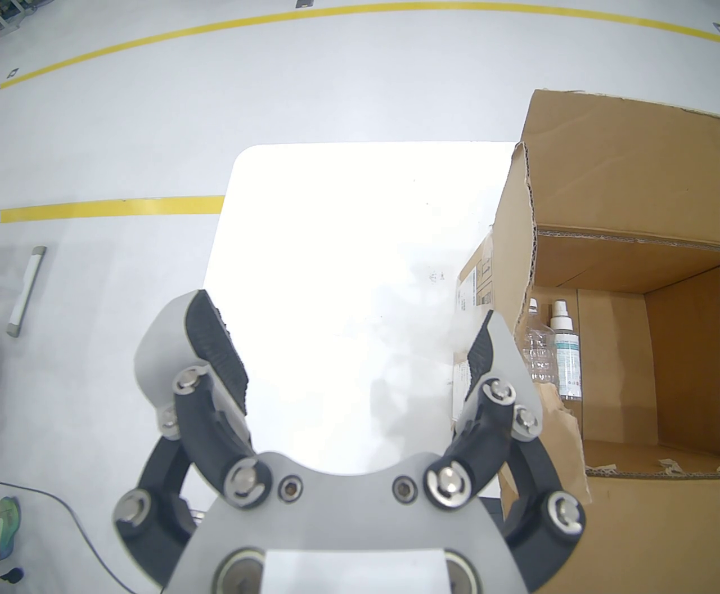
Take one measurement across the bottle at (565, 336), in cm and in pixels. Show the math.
True span ≈ 14.0 cm
Opposite edges: (561, 300), (573, 399)
Apparent span = sqrt((573 - 561)^2 + (399 - 300)^2) = 100 px
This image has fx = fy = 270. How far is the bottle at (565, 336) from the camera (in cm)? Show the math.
Distance = focal length * true span / apparent span = 270 * 14.0 / 100 = 37.8 cm
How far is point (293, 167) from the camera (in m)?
0.53
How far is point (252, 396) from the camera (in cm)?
42.0
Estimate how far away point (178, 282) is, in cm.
117.8
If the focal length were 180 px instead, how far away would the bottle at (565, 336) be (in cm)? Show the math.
Distance = focal length * true span / apparent span = 180 * 14.0 / 100 = 25.2 cm
